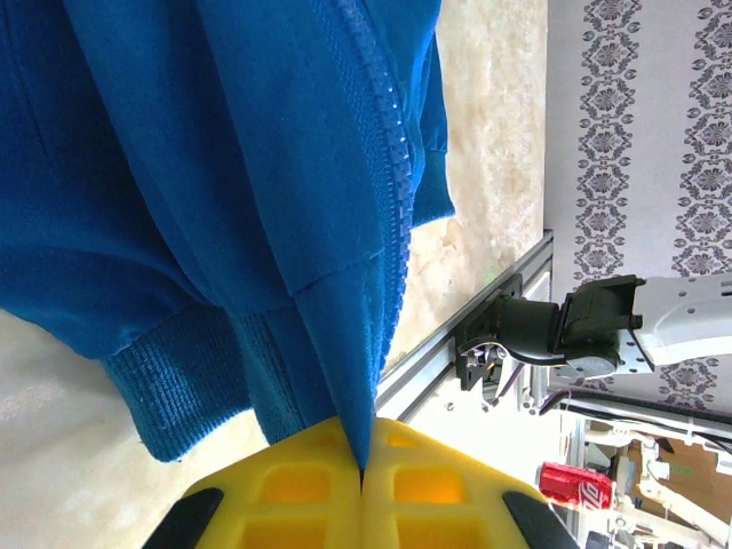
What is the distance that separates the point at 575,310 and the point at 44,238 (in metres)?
0.421

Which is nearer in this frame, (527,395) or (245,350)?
(245,350)

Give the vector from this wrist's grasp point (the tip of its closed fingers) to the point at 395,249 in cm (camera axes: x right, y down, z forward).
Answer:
(0.7, -4.0, 0.3)

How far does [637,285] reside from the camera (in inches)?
15.69

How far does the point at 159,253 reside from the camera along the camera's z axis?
13.0 centimetres

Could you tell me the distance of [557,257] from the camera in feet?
2.444

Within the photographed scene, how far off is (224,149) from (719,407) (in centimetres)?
84.6

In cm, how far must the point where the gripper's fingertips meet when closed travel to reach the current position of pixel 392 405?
24.4

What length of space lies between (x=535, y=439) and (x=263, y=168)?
793 millimetres

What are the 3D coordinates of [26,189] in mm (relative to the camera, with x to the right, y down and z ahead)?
(-86, -23, 115)

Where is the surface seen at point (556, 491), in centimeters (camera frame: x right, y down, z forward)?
(32.7, 35.1, 73.6)

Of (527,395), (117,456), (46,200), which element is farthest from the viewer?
(527,395)

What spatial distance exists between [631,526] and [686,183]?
98.5 centimetres

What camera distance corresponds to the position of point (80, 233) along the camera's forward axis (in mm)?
121

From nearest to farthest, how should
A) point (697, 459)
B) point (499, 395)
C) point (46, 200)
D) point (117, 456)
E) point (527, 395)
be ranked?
point (46, 200), point (117, 456), point (499, 395), point (527, 395), point (697, 459)

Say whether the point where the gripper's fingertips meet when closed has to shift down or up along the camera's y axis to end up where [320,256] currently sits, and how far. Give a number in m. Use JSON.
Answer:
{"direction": "up", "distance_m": 0.038}

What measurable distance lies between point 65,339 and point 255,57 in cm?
10.1

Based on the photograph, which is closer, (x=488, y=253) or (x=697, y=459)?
(x=488, y=253)

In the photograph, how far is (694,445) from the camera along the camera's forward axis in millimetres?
681

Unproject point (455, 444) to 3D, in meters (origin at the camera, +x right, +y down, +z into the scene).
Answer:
(0.095, 0.163, 0.440)

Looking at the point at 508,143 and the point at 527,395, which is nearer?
the point at 508,143

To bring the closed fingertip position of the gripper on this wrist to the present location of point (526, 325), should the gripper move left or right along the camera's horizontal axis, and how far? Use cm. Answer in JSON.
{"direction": "right", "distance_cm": 16.5}

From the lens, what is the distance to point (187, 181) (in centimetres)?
10.3

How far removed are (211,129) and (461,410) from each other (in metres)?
0.404

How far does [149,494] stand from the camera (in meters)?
0.169

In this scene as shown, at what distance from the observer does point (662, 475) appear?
1110 mm

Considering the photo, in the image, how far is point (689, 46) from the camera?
581mm
